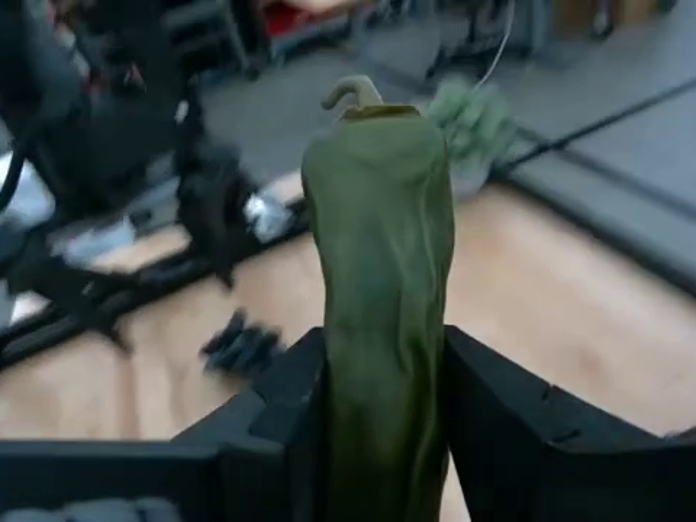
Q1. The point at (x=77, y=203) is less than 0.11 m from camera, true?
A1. nope

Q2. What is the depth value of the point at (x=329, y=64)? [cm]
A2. Estimated at 378.4 cm.

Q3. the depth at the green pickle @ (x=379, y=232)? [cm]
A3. The green pickle @ (x=379, y=232) sits about 9.6 cm away.

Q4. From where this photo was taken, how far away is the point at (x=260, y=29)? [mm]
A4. Approximately 3853 mm.

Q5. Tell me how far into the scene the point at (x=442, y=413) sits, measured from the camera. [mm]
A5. Roughly 93 mm from the viewpoint.

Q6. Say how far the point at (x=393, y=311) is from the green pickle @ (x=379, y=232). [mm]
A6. I'd say 16 mm.

